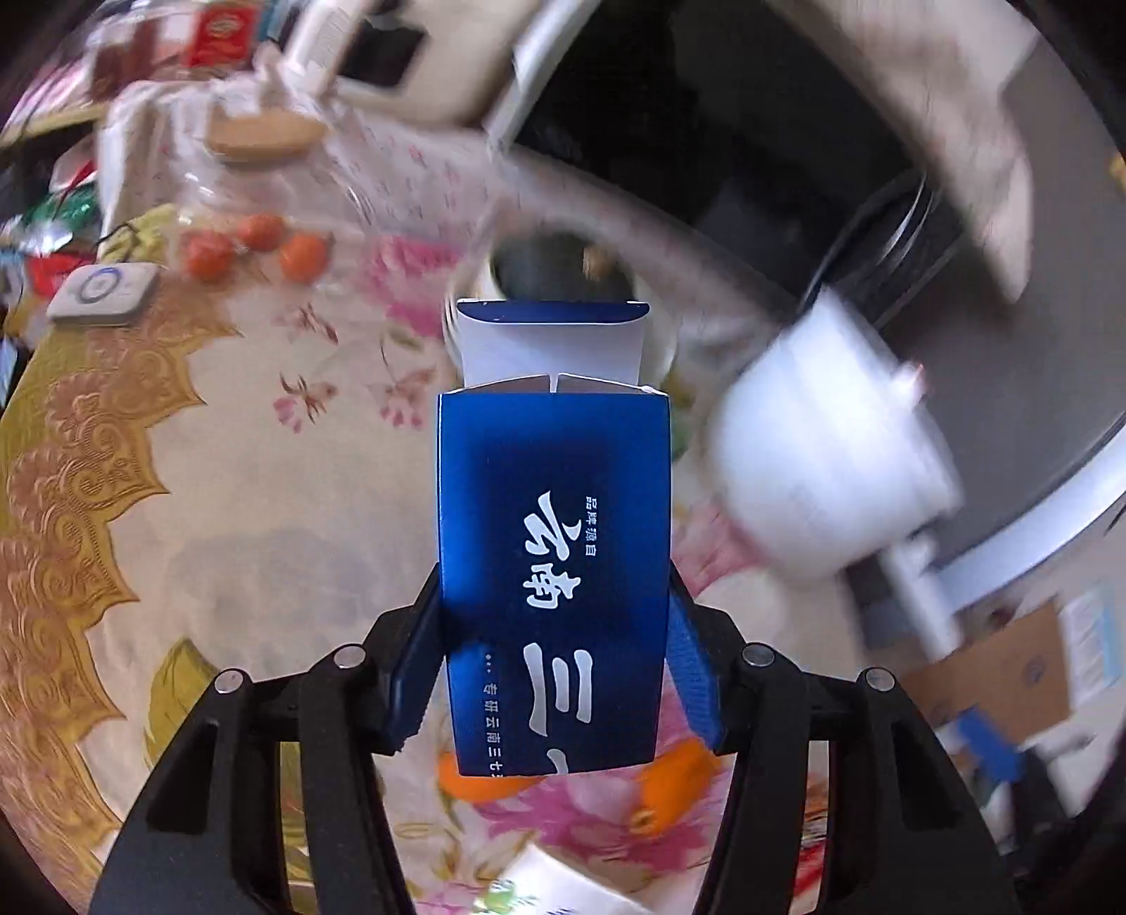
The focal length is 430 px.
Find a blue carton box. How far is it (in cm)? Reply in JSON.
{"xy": [553, 484], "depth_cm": 9.9}
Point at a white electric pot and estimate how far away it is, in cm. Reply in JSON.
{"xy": [827, 455], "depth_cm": 27.8}
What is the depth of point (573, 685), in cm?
9.5
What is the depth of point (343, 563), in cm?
19.6
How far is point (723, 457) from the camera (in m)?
0.361
